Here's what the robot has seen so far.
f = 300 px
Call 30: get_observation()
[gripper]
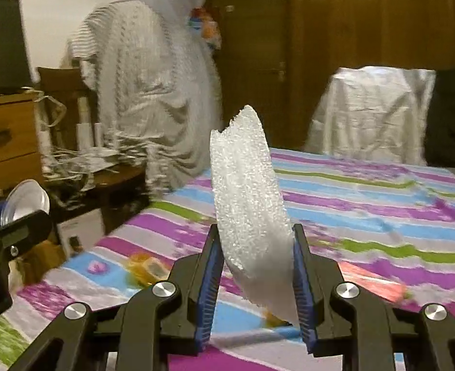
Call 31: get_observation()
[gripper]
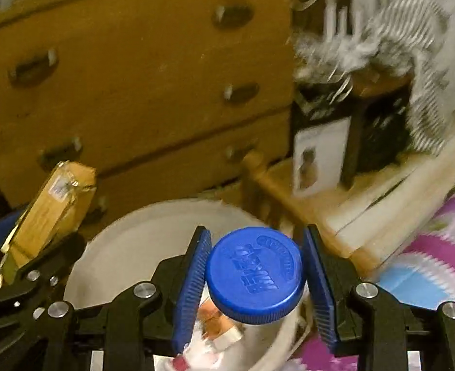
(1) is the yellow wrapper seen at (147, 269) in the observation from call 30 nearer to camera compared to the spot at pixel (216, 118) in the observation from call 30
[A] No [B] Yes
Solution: [B]
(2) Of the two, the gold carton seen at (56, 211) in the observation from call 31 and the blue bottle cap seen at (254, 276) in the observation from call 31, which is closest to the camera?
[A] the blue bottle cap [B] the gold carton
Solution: [A]
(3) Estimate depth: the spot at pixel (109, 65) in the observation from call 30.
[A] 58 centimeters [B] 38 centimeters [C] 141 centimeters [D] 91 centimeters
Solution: [C]
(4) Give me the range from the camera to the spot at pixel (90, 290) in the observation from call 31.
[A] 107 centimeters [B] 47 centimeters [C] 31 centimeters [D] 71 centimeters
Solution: [C]
